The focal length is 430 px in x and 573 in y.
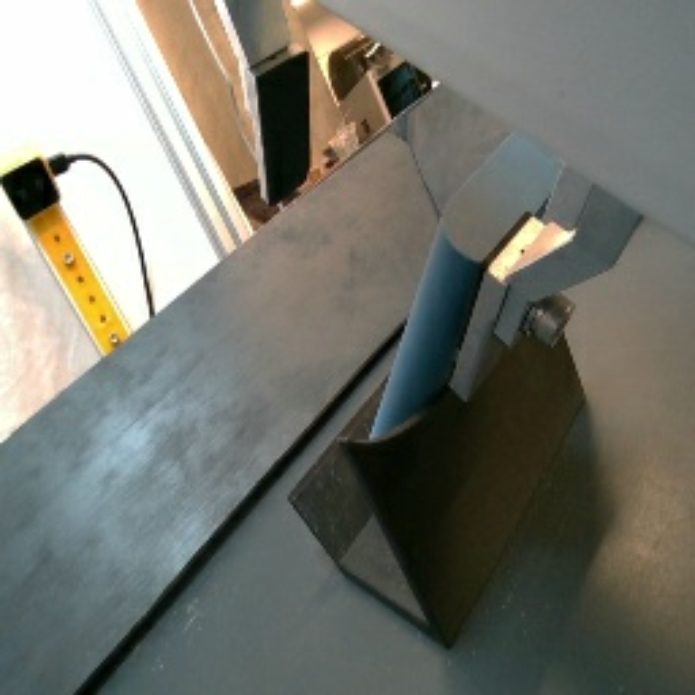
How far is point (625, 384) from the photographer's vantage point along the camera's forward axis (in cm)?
20.0

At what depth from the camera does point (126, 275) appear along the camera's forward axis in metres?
0.529

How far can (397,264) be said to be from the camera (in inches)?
18.96

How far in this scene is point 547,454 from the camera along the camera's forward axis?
0.635 feet

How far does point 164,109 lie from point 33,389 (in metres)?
0.291

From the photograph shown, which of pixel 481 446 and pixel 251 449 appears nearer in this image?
pixel 481 446

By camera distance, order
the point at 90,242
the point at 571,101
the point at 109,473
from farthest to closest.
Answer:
the point at 90,242
the point at 109,473
the point at 571,101

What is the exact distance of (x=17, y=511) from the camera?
1.144 ft

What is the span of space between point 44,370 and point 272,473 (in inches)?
12.10

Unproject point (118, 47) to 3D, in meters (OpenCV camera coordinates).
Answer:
(-0.273, -0.281, 0.519)

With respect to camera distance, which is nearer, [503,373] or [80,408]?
[503,373]

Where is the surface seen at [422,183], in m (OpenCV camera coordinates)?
(0.108, -0.164, 0.557)

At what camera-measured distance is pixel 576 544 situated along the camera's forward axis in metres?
0.158

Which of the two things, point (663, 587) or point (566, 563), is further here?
point (566, 563)

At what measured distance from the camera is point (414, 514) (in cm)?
15.3

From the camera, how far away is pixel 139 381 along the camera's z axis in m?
0.409

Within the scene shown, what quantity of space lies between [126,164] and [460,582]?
0.542 meters

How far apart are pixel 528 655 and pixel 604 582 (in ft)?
0.105

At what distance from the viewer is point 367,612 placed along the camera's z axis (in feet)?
0.646

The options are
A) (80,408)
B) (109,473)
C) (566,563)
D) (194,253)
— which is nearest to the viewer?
(566,563)

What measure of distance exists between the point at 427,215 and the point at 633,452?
15.20 inches

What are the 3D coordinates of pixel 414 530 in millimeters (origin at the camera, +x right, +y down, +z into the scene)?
(27, 49, 153)

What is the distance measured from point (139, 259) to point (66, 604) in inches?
12.67
